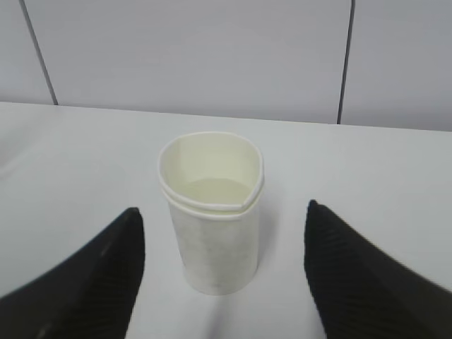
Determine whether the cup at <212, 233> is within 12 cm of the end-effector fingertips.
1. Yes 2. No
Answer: 1
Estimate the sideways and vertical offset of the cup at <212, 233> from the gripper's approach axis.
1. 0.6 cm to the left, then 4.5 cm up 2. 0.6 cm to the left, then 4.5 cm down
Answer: 2
